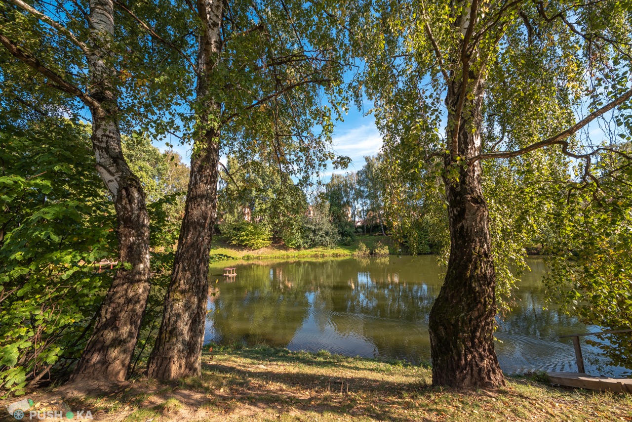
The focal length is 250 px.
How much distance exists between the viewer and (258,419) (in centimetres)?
286

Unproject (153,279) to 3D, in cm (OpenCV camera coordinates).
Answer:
(-276, 116, 422)

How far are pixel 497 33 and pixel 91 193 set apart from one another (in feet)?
18.1

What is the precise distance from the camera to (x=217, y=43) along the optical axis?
4.14m

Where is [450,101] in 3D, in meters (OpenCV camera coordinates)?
(2.27, -1.86, 4.20)

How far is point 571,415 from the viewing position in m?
2.93

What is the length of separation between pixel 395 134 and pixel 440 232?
155 inches

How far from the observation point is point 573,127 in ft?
8.45

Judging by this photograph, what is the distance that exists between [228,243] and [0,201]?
34076 millimetres

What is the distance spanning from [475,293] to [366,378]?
286 centimetres

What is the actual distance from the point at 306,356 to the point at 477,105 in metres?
7.59

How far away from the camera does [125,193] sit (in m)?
3.49

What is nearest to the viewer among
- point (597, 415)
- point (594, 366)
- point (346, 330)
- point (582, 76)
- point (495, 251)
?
point (597, 415)

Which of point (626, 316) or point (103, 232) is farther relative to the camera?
point (626, 316)

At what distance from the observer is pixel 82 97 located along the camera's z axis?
3.21m

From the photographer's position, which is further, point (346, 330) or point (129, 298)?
point (346, 330)

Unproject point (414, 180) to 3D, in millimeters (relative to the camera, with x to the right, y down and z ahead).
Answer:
(1209, -375, 3055)

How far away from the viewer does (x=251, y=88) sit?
134 inches

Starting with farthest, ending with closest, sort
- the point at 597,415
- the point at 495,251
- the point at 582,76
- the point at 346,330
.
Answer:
the point at 346,330, the point at 495,251, the point at 582,76, the point at 597,415

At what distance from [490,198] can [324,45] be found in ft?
16.6

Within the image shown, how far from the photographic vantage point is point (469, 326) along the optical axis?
3.71 meters

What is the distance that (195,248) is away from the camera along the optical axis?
368 cm

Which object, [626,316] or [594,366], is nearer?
[626,316]
